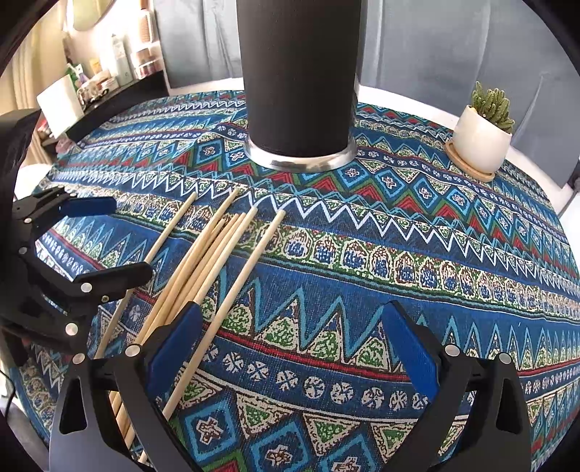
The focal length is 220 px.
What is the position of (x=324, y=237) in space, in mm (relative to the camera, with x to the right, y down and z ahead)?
(23, -3, 146)

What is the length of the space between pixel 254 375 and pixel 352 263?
0.283 ft

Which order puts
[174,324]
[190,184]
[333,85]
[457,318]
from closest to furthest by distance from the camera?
[174,324], [457,318], [333,85], [190,184]

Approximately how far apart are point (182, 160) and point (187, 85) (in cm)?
49.0

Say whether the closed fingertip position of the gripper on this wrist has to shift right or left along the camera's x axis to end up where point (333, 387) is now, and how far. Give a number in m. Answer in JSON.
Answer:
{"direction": "right", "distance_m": 0.021}

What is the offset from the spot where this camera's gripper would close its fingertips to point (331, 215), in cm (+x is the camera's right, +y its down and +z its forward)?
(2.9, -5.4, 2.5)

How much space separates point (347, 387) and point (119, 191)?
26.4 centimetres

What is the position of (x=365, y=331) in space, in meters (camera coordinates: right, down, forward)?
(0.041, 0.048, 0.109)

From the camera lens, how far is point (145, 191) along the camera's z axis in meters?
0.181

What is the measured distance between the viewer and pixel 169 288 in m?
0.120

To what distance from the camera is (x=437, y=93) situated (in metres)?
0.294

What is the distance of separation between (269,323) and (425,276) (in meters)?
0.102

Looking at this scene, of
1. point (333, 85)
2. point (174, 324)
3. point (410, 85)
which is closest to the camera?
point (174, 324)

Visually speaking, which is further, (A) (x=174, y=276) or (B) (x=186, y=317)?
(A) (x=174, y=276)

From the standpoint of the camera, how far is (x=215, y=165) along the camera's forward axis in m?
0.199

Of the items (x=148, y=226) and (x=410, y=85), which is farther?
(x=410, y=85)

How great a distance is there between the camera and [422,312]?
11.2 centimetres

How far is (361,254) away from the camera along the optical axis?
5.42 inches

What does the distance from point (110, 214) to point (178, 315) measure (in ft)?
0.525

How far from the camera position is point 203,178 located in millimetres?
185

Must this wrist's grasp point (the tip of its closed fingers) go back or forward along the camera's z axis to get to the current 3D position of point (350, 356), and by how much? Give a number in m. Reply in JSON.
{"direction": "back", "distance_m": 0.028}

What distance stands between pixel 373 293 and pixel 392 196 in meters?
0.090

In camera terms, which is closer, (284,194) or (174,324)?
(174,324)

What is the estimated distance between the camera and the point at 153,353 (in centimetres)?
6.3

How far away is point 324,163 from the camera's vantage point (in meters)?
0.187

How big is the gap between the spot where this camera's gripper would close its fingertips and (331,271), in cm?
3.0

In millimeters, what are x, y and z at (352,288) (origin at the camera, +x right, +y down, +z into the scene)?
(37, 27, 123)
